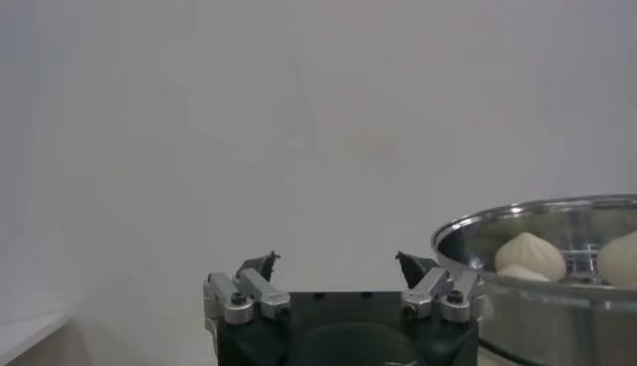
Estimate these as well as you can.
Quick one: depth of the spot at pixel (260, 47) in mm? ~595 millimeters.
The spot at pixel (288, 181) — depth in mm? ~631 millimeters.
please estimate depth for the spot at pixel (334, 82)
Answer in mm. ~615 millimeters.
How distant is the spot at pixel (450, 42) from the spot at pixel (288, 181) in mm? ~409 millimeters.
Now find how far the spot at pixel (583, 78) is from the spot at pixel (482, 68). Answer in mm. ~211 millimeters.
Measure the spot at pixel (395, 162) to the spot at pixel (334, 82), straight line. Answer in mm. ~194 millimeters.
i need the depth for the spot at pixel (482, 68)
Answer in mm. ~633 millimeters.
